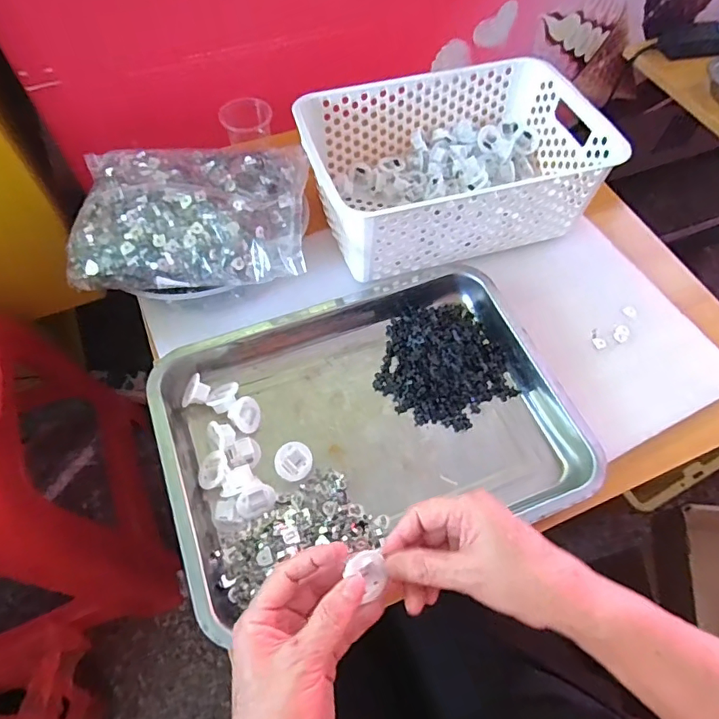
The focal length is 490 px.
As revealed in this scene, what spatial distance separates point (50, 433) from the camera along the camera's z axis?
3.682 feet

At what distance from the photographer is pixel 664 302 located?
0.561 m

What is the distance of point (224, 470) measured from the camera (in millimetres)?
437

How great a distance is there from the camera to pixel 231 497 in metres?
0.430

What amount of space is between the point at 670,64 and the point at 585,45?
13.4cm

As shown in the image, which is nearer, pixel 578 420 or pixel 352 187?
pixel 578 420

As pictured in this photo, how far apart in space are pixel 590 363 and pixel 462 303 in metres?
0.152

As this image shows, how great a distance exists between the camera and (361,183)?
65.0 cm

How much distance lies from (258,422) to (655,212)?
140.4cm

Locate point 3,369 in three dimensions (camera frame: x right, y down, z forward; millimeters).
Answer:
(-422, 12, 585)

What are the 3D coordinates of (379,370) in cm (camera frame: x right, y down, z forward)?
(2.1, 1.1, 52.1)

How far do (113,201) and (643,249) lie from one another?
2.075ft

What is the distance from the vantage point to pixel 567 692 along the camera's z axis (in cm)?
41.0

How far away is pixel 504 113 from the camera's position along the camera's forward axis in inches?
25.99

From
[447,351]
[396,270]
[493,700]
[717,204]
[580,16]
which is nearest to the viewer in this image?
[493,700]

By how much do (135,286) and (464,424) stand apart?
1.188 ft

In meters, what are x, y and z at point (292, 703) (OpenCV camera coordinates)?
(-0.038, 0.198, 0.284)

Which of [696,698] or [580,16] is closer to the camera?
[696,698]

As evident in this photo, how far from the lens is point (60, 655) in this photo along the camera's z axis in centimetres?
72.7

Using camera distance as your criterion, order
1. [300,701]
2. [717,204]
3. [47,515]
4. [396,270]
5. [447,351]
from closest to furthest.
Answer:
[300,701] < [447,351] < [396,270] < [47,515] < [717,204]

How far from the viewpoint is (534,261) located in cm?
58.6

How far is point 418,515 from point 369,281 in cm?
29.8

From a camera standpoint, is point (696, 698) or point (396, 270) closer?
point (696, 698)
